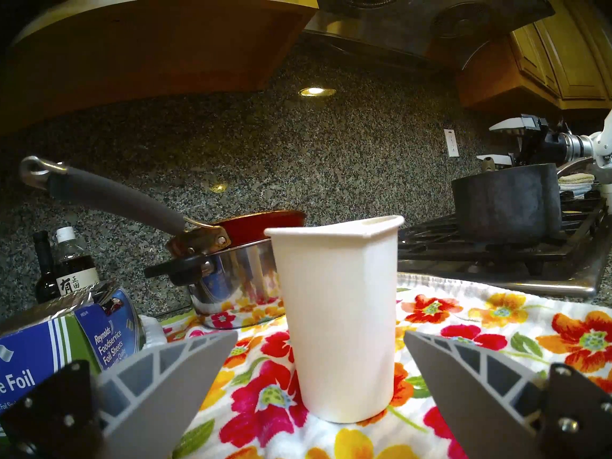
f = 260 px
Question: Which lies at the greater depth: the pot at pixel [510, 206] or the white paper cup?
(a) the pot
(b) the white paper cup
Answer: a

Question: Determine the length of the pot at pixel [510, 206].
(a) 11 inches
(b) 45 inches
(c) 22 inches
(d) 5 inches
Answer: d

